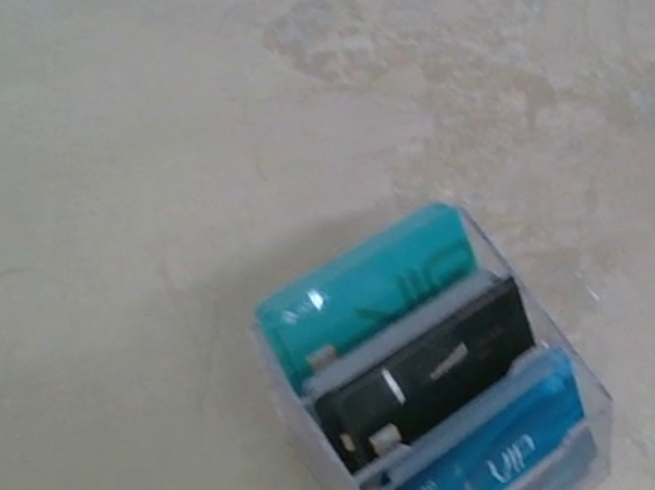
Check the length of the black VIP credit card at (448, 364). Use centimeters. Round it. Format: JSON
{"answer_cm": 9}
